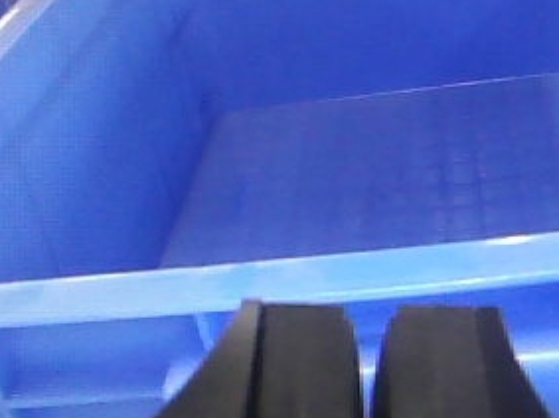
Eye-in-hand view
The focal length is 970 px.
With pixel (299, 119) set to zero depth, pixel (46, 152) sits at -0.220 meters.
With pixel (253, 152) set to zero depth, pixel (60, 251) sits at -0.188 meters.
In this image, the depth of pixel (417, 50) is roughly 0.606 meters.
